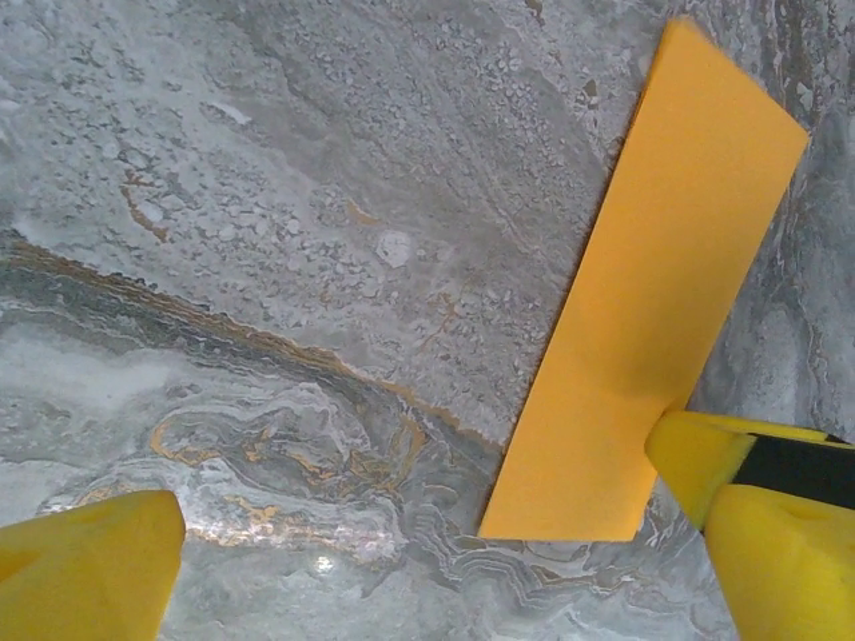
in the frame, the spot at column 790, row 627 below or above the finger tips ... below
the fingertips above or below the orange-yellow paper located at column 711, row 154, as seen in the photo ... below
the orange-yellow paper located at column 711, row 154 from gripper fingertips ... 18.4 cm
